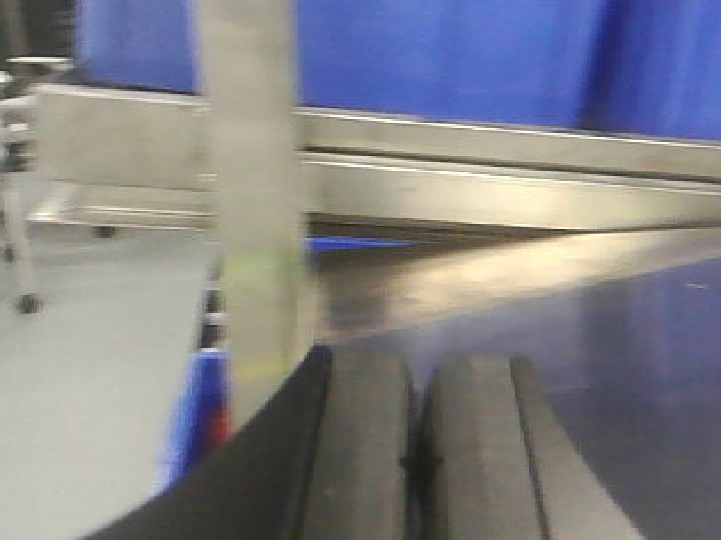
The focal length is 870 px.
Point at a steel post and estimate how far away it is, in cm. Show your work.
Location: (245, 80)
Endpoints: (208, 123), (296, 117)
Size in the image = sqrt((296 - 208)^2 + (123 - 117)^2) = 88 px
Real size: about 5.6 cm
Depth = focal length * real size / size in the image = 870 * 5.6 / 88 = 55.4 cm
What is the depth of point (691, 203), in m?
0.680
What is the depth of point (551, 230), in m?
0.671
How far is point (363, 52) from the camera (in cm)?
73.7
